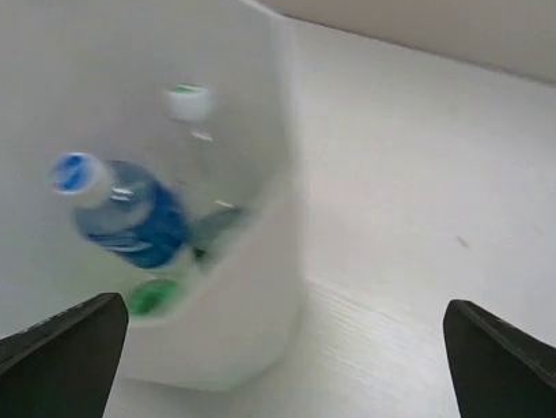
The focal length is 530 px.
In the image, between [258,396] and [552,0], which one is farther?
[552,0]

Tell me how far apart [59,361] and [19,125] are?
0.950 ft

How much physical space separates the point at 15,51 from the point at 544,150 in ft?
1.59

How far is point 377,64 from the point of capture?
0.63 m

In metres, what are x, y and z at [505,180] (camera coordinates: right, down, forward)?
(0.232, -0.029, 0.534)

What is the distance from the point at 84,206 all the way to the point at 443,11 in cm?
41.9

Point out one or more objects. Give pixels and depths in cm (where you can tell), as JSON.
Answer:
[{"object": "clear bottle", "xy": [190, 124]}, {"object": "bin", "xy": [239, 315]}, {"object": "blue-label bottle", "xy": [131, 223], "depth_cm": 38.9}]

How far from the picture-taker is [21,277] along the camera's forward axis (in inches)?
15.06

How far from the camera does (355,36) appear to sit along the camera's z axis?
2.147 feet

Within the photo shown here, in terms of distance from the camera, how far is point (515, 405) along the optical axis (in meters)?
0.10

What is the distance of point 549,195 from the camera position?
0.52 m

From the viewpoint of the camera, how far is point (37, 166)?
15.14 inches

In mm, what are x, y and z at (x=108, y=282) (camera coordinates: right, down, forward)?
(-153, 67, 485)

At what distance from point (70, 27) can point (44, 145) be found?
87mm

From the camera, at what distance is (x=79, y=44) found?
1.132 feet

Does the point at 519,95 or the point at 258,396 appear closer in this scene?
the point at 258,396

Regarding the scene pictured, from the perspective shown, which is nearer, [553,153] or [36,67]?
[36,67]

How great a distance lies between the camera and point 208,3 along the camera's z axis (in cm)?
31.3
